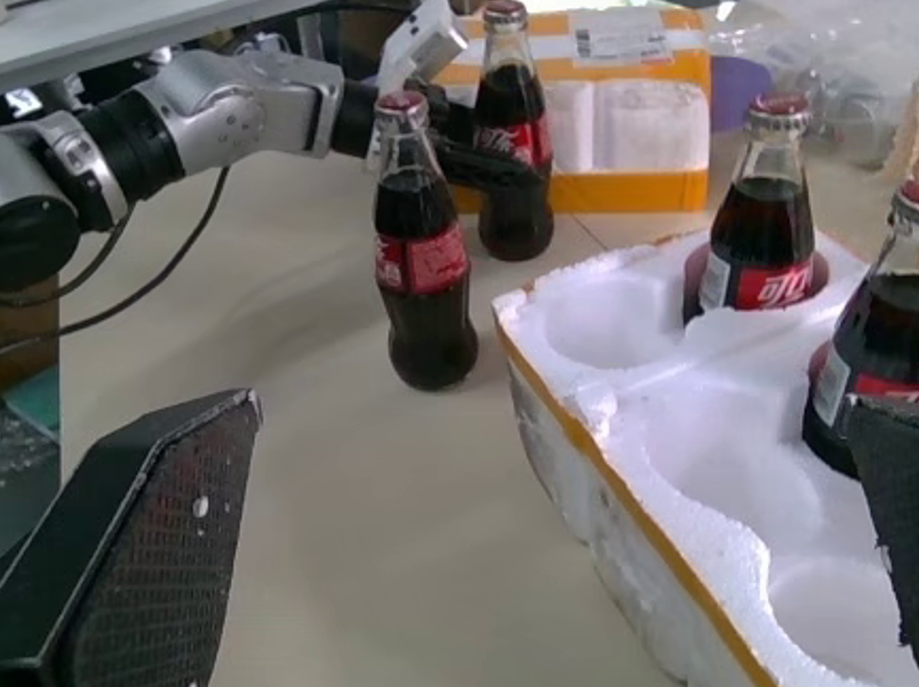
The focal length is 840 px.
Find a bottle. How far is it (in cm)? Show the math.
Pixel: (421, 247)
Edges: (377, 244), (462, 236)
Size in pixels = √((462 − 377)² + (244 − 236)²) = 85 px
Actual size ≈ 4.6 cm
Depth = focal length × actual size / size in pixels = 840 × 4.6 / 85 = 45.5 cm
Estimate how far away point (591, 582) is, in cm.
39.0
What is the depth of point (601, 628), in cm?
37.1
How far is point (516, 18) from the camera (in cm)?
52.9
